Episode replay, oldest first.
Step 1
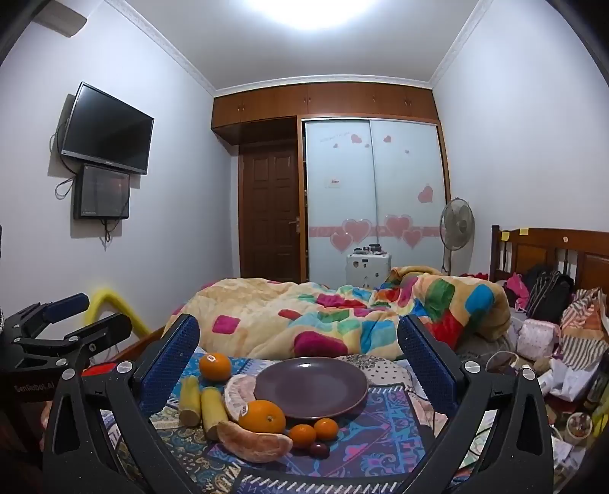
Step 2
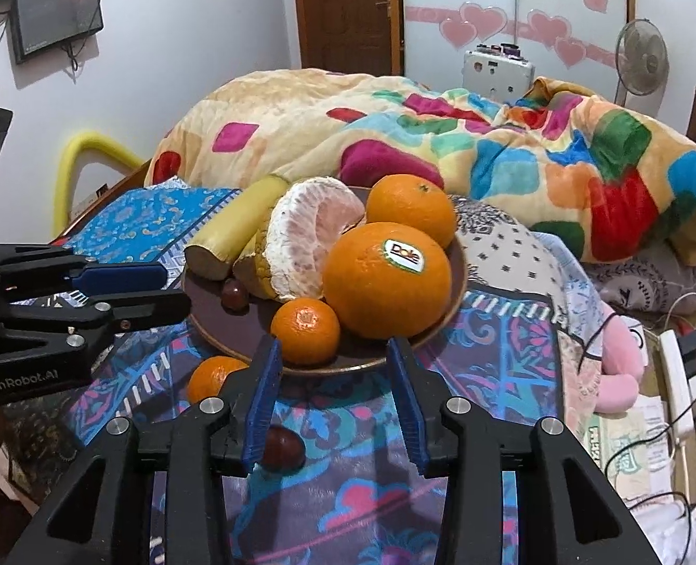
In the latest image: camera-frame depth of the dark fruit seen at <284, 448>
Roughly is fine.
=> About 5 inches
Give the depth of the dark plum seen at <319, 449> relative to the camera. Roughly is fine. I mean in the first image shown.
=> About 8 inches
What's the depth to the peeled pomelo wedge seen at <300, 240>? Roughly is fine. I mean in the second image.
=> About 7 inches
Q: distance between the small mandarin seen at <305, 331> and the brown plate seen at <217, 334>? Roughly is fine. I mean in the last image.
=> About 2 inches
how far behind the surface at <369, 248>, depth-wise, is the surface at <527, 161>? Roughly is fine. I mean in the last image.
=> About 12 inches
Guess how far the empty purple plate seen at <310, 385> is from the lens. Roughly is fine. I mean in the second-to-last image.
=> About 15 inches
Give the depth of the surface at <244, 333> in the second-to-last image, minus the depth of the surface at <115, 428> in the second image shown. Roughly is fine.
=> 26 inches
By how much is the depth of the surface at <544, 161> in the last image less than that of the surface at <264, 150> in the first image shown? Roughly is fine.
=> 96 inches
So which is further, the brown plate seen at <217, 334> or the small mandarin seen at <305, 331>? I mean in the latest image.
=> The brown plate
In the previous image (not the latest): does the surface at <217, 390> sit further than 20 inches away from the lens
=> No
